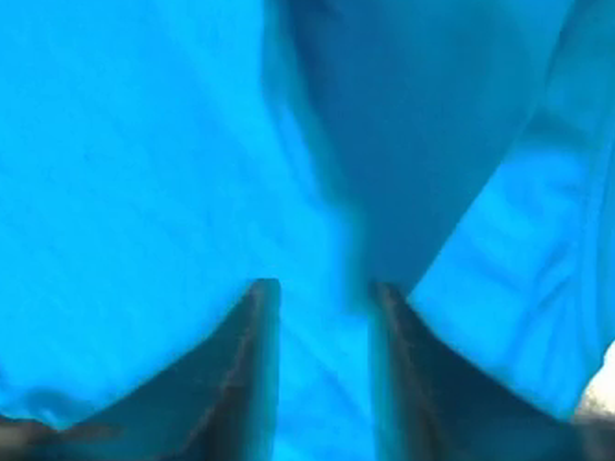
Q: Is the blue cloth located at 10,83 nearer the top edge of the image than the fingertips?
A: yes
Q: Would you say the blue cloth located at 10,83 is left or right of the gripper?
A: left
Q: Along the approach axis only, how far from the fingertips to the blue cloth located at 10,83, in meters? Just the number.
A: 0.169
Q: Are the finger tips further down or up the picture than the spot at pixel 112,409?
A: up
